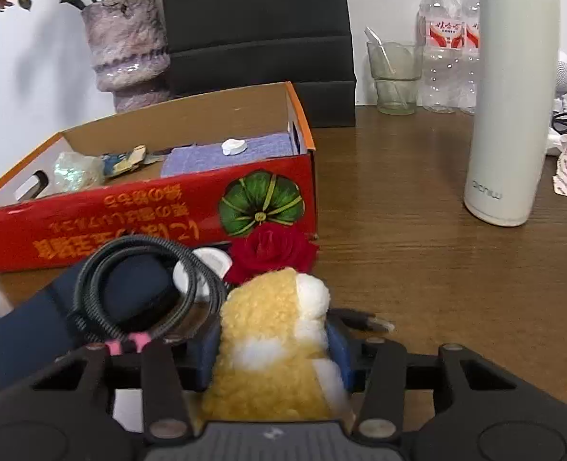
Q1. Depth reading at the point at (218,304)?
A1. About 199 mm

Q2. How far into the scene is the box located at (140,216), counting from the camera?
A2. About 236 mm

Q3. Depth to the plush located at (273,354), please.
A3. About 108 mm

